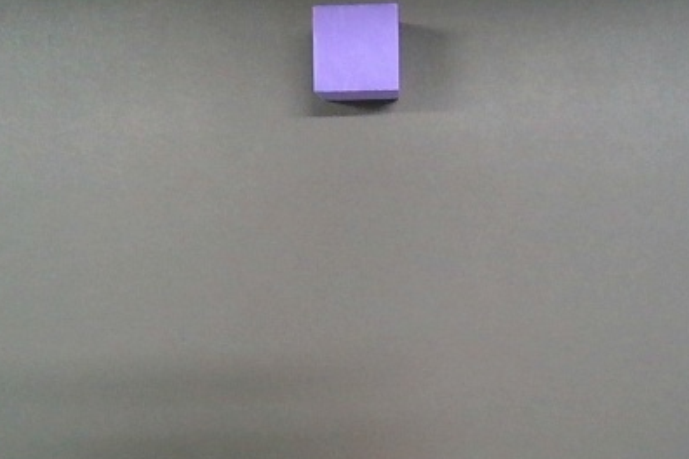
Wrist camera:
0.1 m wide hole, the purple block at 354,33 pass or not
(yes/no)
yes

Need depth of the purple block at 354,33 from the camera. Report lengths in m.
The depth of the purple block at 354,33 is 0.481 m.

